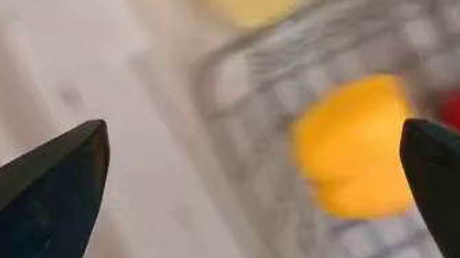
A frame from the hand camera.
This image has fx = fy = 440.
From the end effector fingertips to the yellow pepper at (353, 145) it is 15.8 cm.
